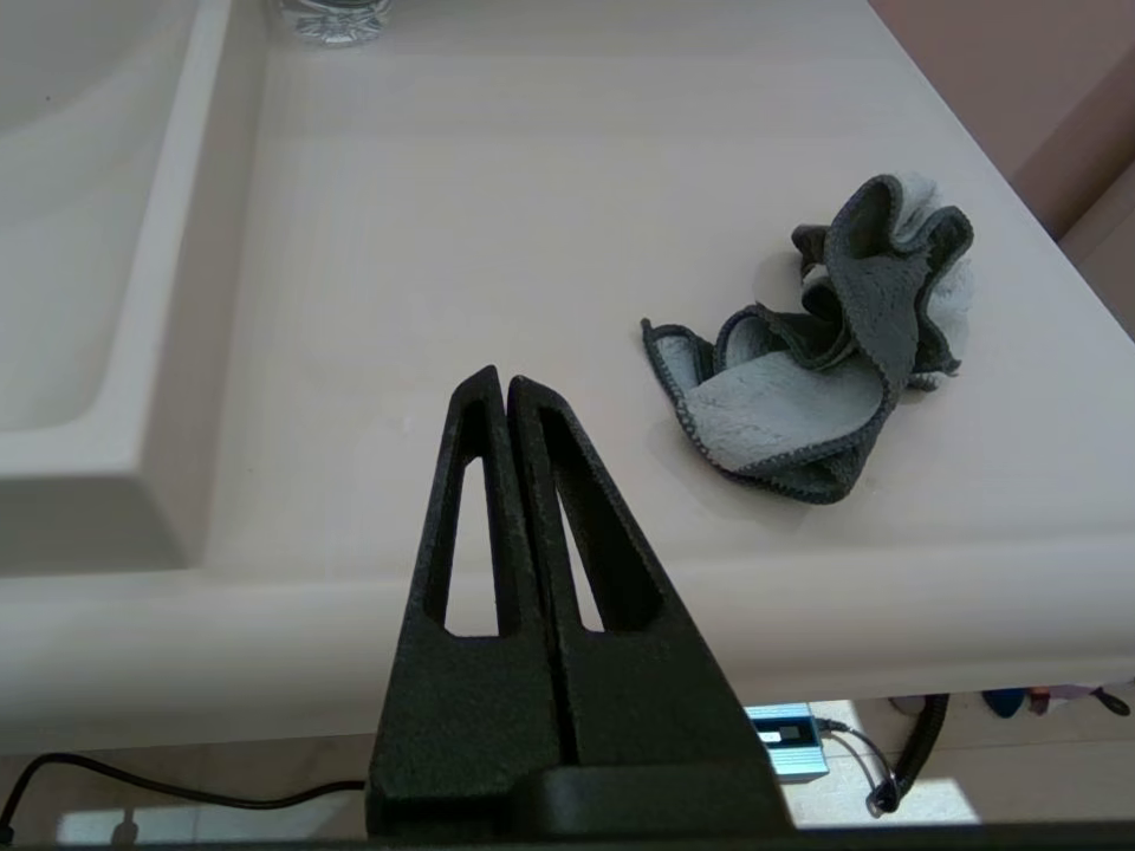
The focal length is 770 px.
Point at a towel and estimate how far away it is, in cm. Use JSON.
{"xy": [832, 344], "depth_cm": 26.5}
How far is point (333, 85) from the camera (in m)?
0.41
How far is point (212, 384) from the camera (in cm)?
27.8
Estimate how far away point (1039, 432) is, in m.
0.30
